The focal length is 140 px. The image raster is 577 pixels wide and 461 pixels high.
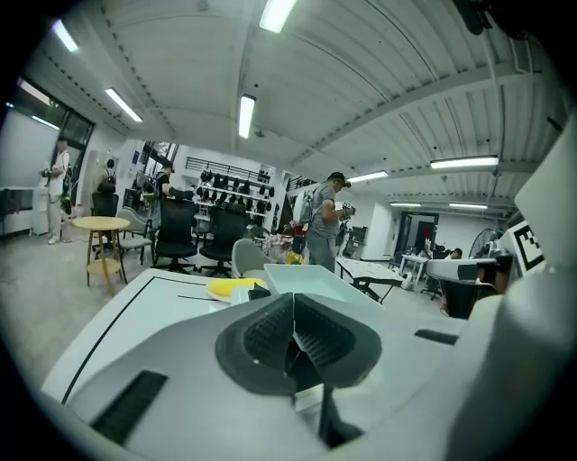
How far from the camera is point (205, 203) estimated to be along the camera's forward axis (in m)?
2.797

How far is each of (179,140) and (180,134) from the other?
1.083 feet

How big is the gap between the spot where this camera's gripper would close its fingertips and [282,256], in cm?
265.5

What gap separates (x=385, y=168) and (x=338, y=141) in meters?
1.587

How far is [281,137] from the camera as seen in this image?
254.4 centimetres

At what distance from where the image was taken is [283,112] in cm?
193.9

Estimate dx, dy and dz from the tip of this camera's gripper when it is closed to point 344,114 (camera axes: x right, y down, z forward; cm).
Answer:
(85.9, -185.7, 158.5)

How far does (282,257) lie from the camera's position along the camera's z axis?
8.920ft

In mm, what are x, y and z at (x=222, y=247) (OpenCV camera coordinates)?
(-901, 250, 1696)

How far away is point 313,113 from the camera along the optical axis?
1843mm

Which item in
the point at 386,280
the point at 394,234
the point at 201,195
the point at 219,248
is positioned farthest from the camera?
the point at 394,234

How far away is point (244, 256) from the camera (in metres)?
1.050

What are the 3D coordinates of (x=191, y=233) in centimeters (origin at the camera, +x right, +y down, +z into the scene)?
(-133.7, 7.1, 161.9)

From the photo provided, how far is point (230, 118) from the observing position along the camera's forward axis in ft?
6.471

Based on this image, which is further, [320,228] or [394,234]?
[394,234]

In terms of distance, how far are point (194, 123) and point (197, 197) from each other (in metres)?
1.721

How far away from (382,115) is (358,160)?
5.317 feet

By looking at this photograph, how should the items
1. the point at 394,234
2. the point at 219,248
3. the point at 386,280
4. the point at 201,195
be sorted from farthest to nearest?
the point at 394,234 > the point at 201,195 > the point at 219,248 > the point at 386,280

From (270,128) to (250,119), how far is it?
0.779m

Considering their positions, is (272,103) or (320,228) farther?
(272,103)

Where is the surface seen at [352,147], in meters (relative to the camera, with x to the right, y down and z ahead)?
(1.300, -1.684, 2.424)

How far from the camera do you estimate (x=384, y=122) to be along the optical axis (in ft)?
4.977

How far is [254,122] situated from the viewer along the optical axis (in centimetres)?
225.5

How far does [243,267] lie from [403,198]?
537.1 cm

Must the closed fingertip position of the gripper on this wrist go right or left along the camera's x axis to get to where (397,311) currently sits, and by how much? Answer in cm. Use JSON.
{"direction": "right", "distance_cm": 169.5}

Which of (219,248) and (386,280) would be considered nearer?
(386,280)

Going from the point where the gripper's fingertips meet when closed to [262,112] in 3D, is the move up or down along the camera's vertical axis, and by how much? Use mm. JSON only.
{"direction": "up", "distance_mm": 2128}
